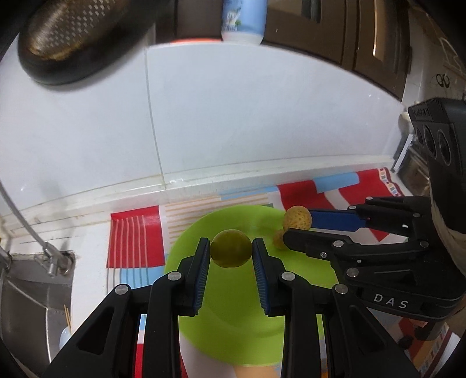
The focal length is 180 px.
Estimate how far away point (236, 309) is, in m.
0.17
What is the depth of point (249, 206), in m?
0.27
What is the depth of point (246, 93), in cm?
20.6
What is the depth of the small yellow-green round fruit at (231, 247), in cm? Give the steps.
Physical size: about 2.5 cm
Opposite edges: (231, 229), (231, 267)
Apparent size = 267 - 229 = 38 px
Distance = focal length * physical size / apparent size = 180 * 2.5 / 38 = 11.8 cm
